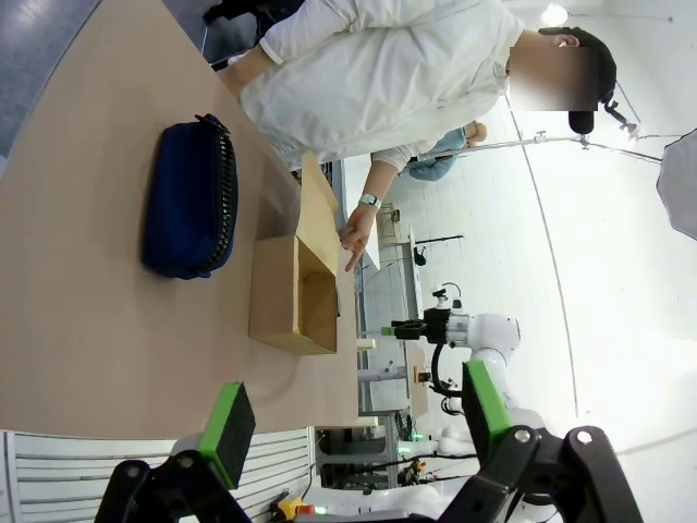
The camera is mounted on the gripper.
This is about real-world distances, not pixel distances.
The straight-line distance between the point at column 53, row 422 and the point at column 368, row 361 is 395 centimeters.
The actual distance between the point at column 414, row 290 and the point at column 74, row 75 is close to 317 centimeters.
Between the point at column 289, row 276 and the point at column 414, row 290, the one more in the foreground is the point at column 289, row 276.
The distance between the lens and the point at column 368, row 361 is 410 centimeters.
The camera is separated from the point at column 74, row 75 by 32 centimeters.
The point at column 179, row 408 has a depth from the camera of 46 centimeters.
